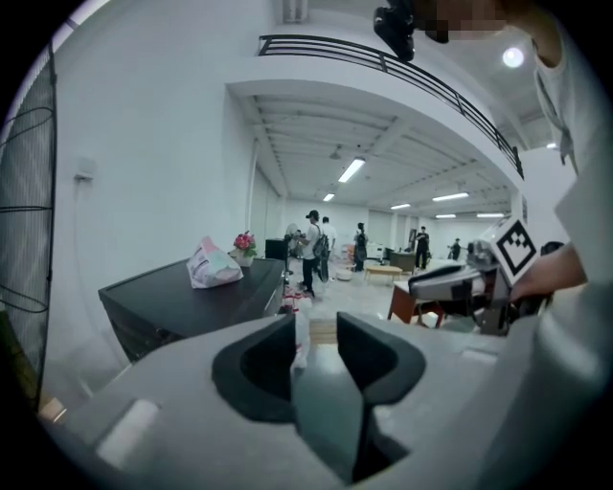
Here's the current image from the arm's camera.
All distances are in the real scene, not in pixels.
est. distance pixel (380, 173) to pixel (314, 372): 3.92 m
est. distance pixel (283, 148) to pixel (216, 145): 1.81 m
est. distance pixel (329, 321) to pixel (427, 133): 2.96 m
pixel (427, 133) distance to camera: 1.40 m
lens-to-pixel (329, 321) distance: 1.73 m
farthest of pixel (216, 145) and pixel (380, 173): Pixel (380, 173)
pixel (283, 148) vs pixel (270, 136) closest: Pixel (270, 136)
